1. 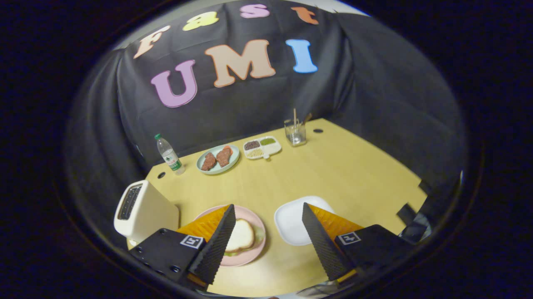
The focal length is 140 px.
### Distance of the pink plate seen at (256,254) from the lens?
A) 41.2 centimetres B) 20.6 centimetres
B)

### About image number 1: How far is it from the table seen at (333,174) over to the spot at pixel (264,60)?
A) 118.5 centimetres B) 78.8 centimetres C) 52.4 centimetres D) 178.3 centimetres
B)

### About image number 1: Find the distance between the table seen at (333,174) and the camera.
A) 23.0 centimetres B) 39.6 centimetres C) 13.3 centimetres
B)

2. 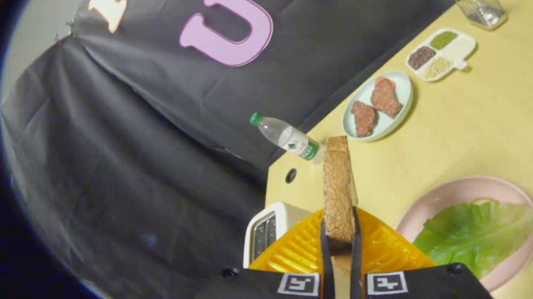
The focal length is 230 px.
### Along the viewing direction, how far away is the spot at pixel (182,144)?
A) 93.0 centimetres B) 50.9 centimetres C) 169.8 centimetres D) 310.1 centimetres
A)

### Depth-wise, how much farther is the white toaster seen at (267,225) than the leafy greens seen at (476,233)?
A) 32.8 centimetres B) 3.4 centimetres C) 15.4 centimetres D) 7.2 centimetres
C)

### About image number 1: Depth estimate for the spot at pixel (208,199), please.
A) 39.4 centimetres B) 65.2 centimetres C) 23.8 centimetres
A)

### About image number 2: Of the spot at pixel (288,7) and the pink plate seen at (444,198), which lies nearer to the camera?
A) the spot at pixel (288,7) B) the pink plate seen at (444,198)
B)

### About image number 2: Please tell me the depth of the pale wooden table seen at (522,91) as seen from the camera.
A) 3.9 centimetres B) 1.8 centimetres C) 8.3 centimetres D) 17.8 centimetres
D)

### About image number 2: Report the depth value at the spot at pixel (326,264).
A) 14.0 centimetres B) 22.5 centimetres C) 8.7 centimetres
C)

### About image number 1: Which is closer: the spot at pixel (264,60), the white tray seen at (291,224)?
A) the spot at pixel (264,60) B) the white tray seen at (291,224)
B)

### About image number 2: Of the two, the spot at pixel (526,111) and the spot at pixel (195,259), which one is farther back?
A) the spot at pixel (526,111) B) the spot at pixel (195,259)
B)

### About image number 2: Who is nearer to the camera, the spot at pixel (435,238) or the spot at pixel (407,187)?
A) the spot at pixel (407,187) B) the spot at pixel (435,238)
B)

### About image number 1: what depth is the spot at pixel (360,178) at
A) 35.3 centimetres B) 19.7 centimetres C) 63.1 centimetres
A)

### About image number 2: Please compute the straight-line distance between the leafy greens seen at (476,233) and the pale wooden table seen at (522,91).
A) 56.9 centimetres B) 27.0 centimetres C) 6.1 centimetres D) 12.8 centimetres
B)

